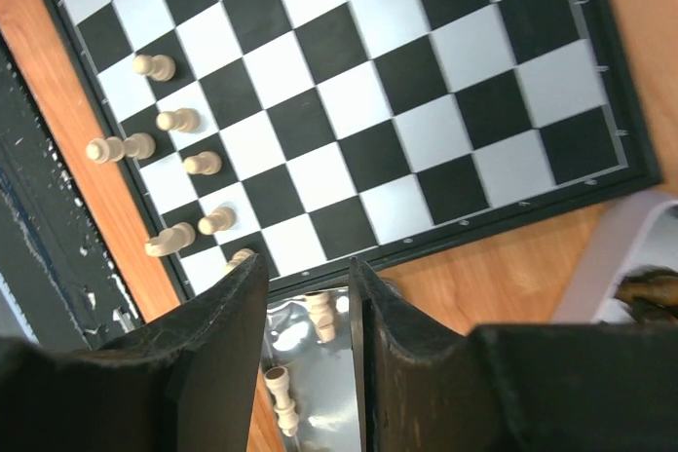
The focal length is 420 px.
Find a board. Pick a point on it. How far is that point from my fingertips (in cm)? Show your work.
Where the fingertips would meet: at (306, 266), depth ~ 14.9 cm
Board: at (417, 110), depth ~ 24.3 cm
Forward = object depth - fingertip depth = 24.3 - 14.9 = 9.4 cm
Right of the fingertips ~ 6.1 cm
Down from the fingertips ~ -7.9 cm
Total distance = sqrt(forward**2 + right**2 + down**2) = sqrt(9.4**2 + 6.1**2 + (-7.9)**2) = 13.7 cm
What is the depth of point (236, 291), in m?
0.108
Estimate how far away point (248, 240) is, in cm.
29.0
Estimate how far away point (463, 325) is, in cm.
28.8
